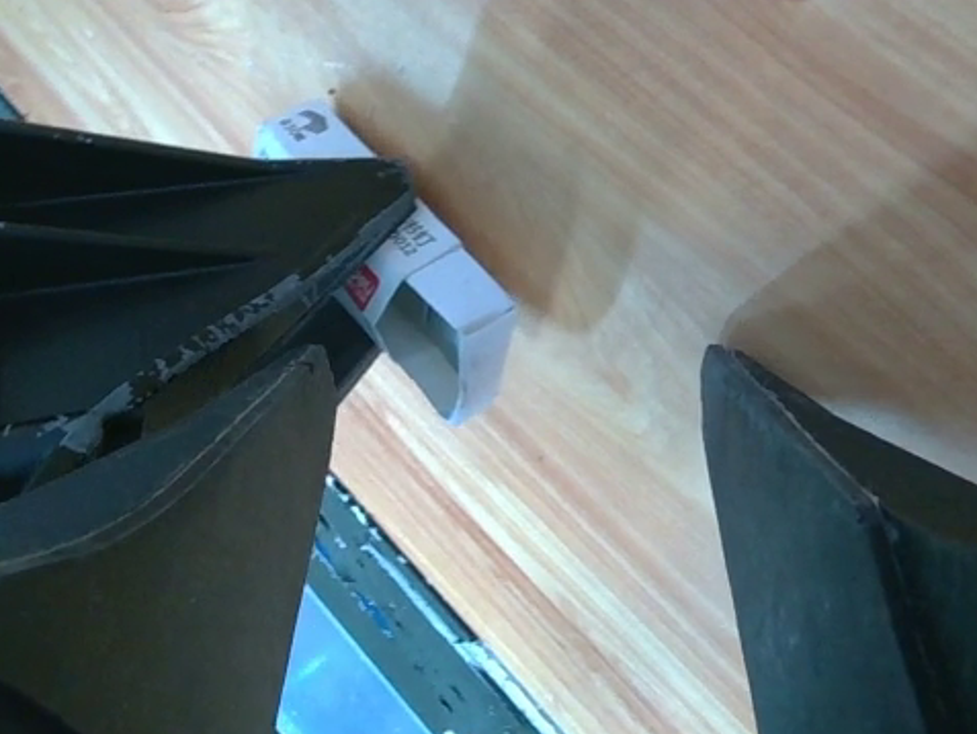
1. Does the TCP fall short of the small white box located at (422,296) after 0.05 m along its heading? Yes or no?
No.
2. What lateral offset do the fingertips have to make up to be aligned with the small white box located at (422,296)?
About 0.5 in left.
